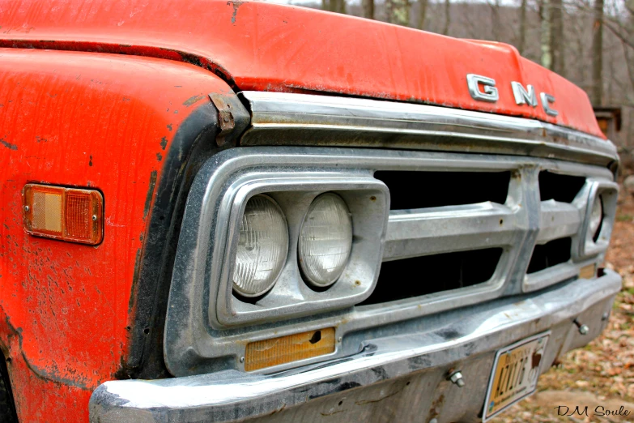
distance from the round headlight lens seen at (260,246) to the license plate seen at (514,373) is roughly 0.74 metres
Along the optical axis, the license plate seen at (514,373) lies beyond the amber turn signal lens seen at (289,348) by 0.43 metres.
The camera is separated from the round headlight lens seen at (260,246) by 1.49 metres.
